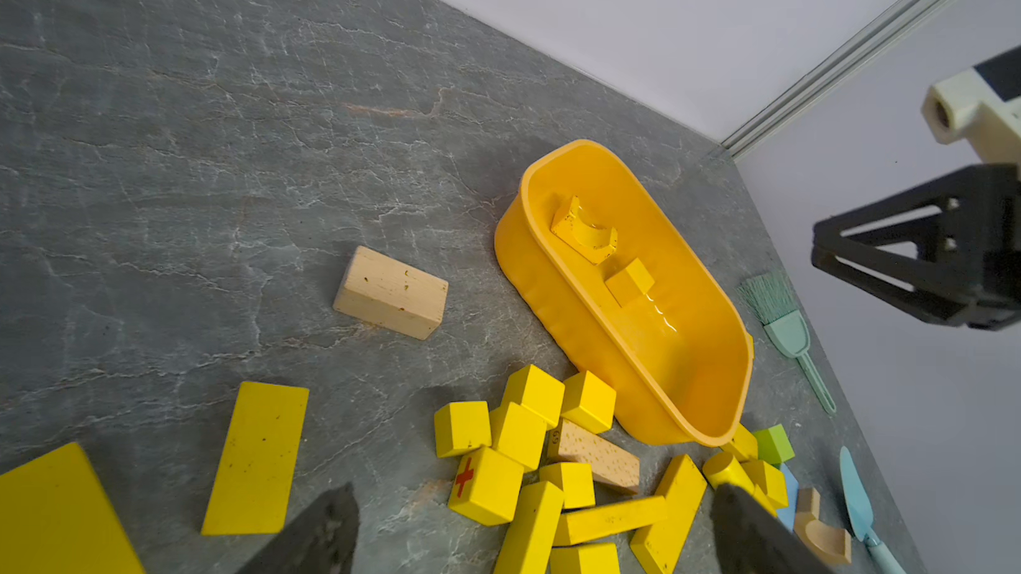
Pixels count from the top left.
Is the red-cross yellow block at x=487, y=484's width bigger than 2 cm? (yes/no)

yes

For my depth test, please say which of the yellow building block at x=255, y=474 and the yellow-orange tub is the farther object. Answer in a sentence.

It would be the yellow-orange tub.

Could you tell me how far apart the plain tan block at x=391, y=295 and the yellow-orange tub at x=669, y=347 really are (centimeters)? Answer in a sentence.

I get 28.6 cm.

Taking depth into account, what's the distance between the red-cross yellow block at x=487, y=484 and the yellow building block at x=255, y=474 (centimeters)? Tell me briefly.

Roughly 11.2 cm in a straight line.

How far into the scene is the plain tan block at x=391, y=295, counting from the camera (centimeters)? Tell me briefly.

Close to 24.6 cm.

